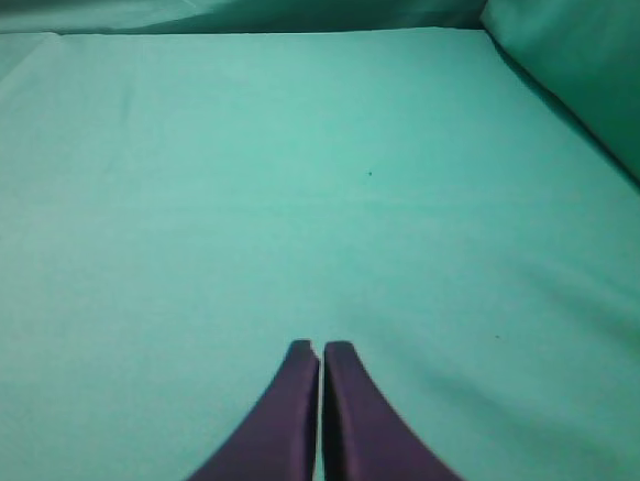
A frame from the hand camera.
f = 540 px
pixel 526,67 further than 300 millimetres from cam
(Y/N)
Y.
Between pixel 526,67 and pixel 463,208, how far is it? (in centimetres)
A string stretched from pixel 463,208 to pixel 526,67 would measure 21.8 centimetres.
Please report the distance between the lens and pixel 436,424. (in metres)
Relative to the camera, pixel 436,424 sits at a depth of 0.252 metres.
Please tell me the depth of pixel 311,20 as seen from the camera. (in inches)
The range from the camera to pixel 311,20 is 24.5 inches.
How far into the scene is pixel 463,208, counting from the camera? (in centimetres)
From the viewpoint of this photo, pixel 463,208 is 36.6 centimetres away.
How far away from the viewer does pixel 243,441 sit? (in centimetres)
Pixel 243,441 is at a depth of 7.7 centimetres.
